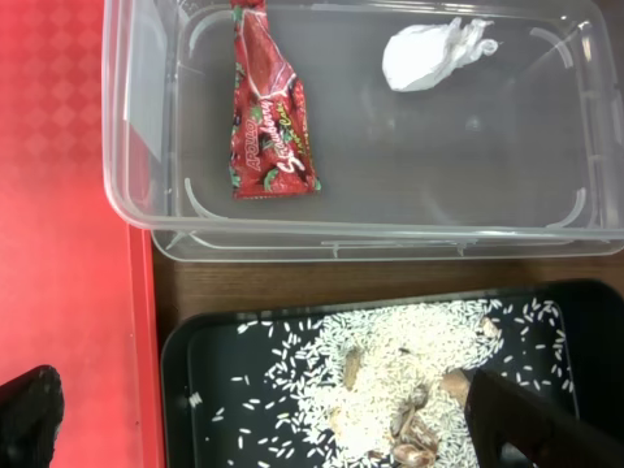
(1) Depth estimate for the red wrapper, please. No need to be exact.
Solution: Approx. 27 centimetres
